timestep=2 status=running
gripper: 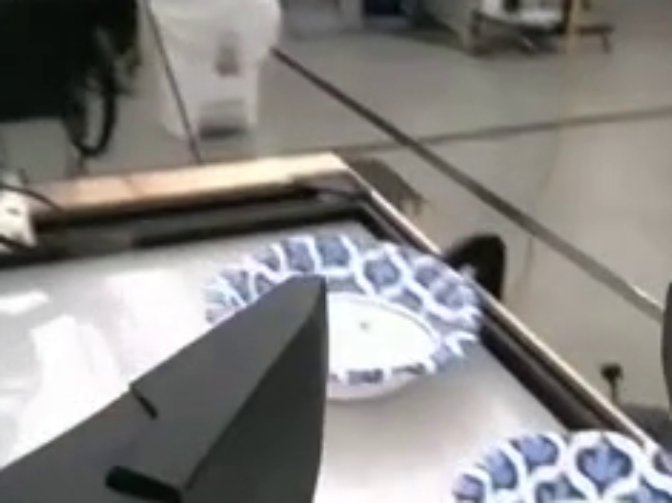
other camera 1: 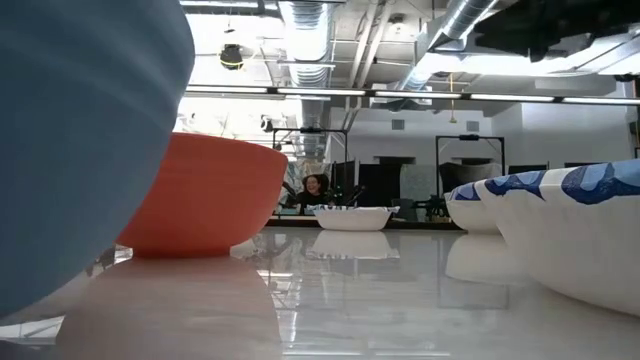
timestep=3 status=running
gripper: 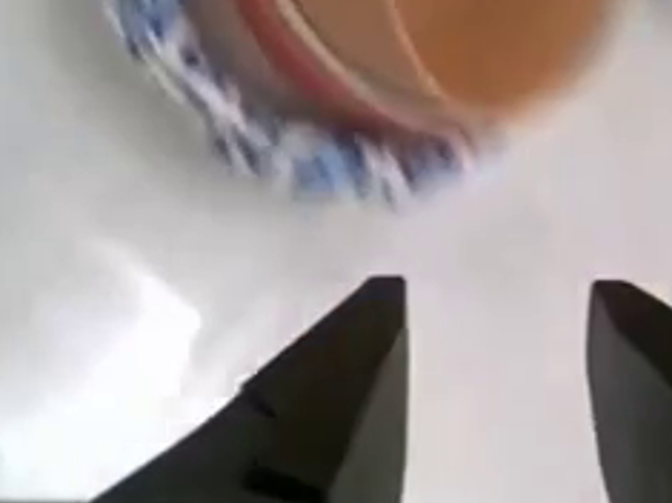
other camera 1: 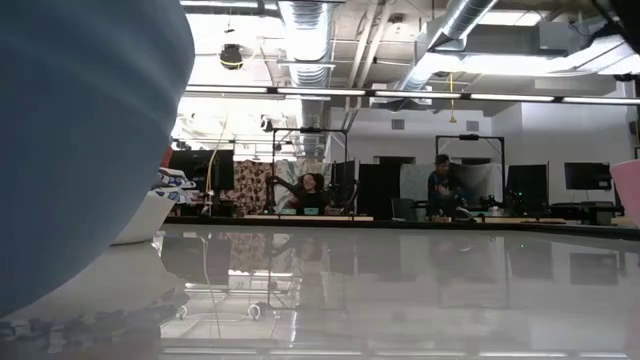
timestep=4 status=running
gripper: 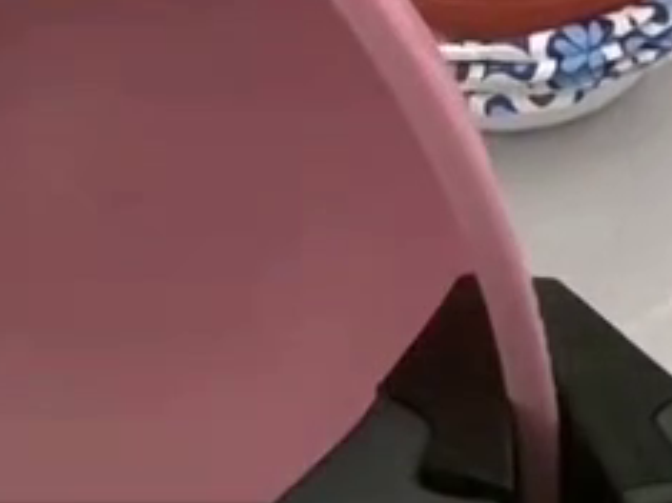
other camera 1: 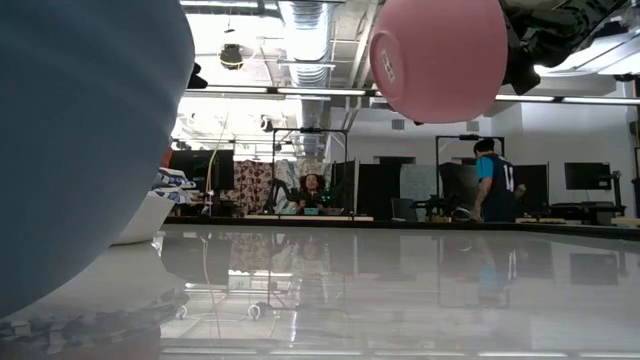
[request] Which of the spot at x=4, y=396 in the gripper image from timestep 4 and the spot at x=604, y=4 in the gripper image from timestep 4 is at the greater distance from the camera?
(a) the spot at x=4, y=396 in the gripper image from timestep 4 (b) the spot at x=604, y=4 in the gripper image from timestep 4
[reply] b
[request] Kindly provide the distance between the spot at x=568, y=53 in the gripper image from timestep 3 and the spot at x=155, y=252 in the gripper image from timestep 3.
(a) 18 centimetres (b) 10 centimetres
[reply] a
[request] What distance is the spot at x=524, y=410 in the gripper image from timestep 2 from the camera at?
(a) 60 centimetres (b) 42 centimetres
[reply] a
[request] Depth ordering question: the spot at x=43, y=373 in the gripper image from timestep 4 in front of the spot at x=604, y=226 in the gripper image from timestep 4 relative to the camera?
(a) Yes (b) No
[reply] a
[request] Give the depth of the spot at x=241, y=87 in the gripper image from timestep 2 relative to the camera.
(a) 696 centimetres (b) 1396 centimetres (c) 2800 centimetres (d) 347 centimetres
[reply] d
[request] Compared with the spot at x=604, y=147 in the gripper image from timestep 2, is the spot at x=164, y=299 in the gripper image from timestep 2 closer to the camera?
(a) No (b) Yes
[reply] b
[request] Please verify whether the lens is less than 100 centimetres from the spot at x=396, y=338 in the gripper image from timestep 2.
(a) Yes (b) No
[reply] a
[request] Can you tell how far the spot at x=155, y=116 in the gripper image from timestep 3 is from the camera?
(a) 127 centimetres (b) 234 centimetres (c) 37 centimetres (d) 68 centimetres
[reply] c
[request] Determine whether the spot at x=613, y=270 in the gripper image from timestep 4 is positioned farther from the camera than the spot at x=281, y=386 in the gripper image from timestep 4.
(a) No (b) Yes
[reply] b
